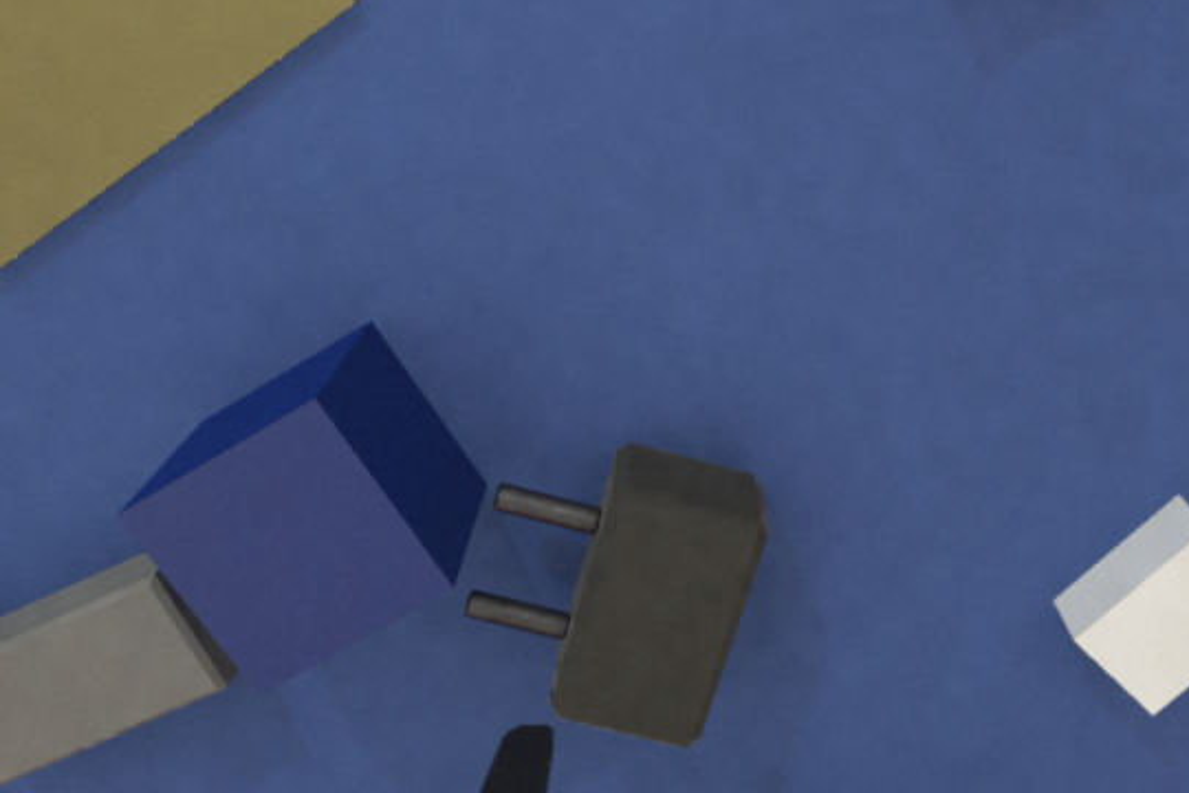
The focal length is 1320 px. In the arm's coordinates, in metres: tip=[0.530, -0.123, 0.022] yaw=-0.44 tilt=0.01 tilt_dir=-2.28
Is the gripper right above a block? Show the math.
Block: at (1165, 606)
Where the gripper would land: (839, 429)
Offset right in the picture ≈ 0.051 m
Offset up in the picture ≈ -0.024 m
Picture right, in the arm's axes = (cos(yaw), sin(yaw)) = (cos(-0.44), sin(-0.44)) = (0.905, -0.426)
Picture up, in the arm's axes = (-sin(yaw), cos(yaw)) = (0.426, 0.905)
Move = offset right × picture right + offset up × picture up = 0.051 × (0.905, -0.426) + (-0.024) × (0.426, 0.905) = (0.036, -0.043) m
Goal = tip + move = (0.530, -0.123) + (0.036, -0.043) = (0.566, -0.166) m
Length of the move = √(0.036² + (-0.043)²) = 0.056 m
Lined up (within 0.02 m)? 0.056 ≥ 0.02, so no
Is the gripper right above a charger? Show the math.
Charger: at (644, 591)
Where the gripper would land: (839, 429)
Offset right in the picture ≈ -0.031 m
Offset up in the picture ≈ -0.017 m
Picture right, in the arm's axes = (cos(yaw), sin(yaw)) = (cos(-0.44), sin(-0.44)) = (0.905, -0.426)
Picture up, in the arm's axes = (-sin(yaw), cos(yaw)) = (0.426, 0.905)
Move = offset right × picture right + offset up × picture up = -0.031 × (0.905, -0.426) + (-0.017) × (0.426, 0.905) = (-0.035, -0.002) m
Goal = tip + move = (0.530, -0.123) + (-0.035, -0.002) = (0.495, -0.125) m
Length of the move = √((-0.035)² + (-0.002)²) = 0.035 m
Lined up (within 0.02 m)? 0.035 ≥ 0.02, so no
